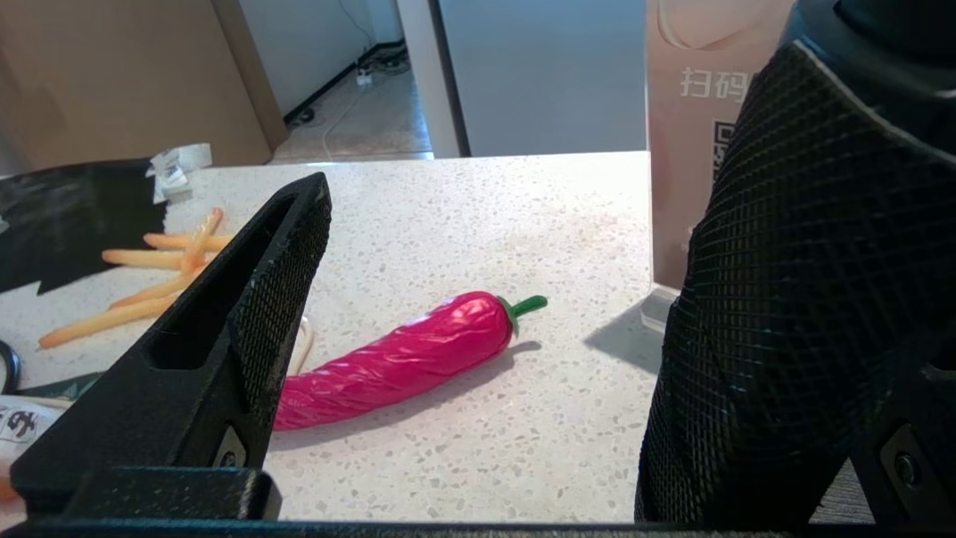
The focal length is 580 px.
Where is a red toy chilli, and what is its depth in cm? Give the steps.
Position in the image: (447, 343)
Edges: (394, 330), (423, 391)
Apparent size = sqrt((423 - 394)**2 + (391 - 330)**2) = 68 px
True size ~ 2.9 cm
Depth = focal length * true size / apparent size = 580 * 2.9 / 68 = 24.7 cm
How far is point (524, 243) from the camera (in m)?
0.355
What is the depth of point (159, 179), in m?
0.509
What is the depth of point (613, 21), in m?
1.511
